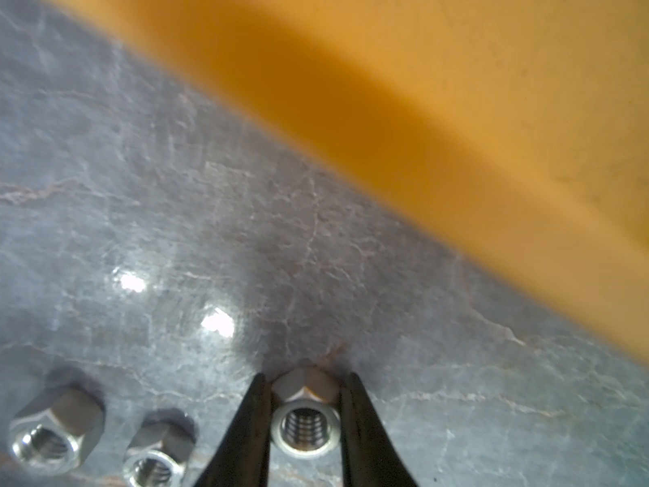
Input: Need to know the nearer one: point (27, 106) or point (570, 289).
A. point (570, 289)
B. point (27, 106)
Output: B. point (27, 106)
Input: i need the depth for point (142, 368)
A. 9.0cm
B. 5.6cm
Output: A. 9.0cm
Input: Please report the distance between the lens and point (309, 298).
A. 8.7cm
B. 17.4cm
Output: A. 8.7cm
